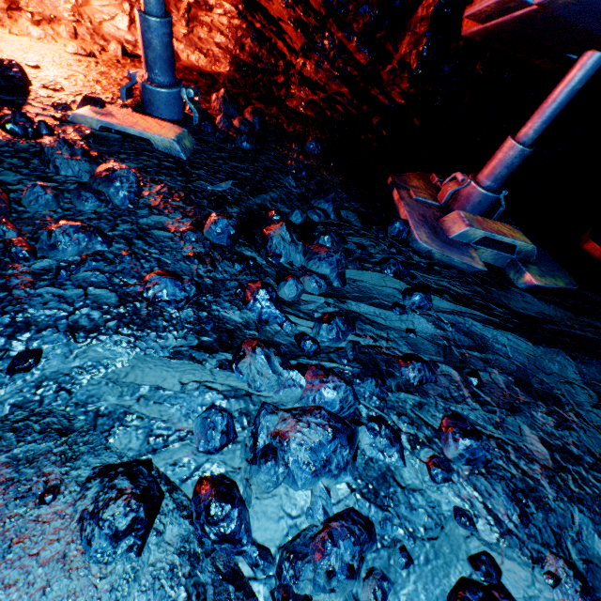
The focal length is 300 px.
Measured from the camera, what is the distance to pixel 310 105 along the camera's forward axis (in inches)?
169

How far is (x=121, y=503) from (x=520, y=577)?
1.52m

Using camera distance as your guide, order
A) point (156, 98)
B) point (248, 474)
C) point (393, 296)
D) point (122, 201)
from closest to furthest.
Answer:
point (248, 474) → point (122, 201) → point (393, 296) → point (156, 98)

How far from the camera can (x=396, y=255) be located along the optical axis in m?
2.57

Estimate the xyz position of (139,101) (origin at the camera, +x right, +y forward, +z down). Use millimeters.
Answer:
(-1550, 2893, -1912)

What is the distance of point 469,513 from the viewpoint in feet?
4.19

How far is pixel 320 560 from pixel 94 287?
148 cm

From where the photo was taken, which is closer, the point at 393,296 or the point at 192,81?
the point at 393,296

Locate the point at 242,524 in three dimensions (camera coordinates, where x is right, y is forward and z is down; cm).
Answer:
(-20, 104, 77)

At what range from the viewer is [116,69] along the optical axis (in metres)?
3.43

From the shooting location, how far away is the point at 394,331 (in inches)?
77.9

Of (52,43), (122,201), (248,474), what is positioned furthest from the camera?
(52,43)

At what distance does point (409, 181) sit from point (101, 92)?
3352 millimetres

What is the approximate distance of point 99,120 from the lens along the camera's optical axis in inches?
89.2

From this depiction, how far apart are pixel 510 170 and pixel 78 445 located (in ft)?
12.6

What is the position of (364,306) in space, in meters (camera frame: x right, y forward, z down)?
(0.44, 2.05, 0.04)

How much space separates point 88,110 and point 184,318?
203cm

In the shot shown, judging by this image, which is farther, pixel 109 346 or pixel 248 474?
pixel 109 346

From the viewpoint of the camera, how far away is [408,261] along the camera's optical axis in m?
2.41

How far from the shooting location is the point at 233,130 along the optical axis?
3.10m

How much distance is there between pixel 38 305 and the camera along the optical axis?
4.27ft

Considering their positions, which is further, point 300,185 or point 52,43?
point 52,43

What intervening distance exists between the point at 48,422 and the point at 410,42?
539 cm
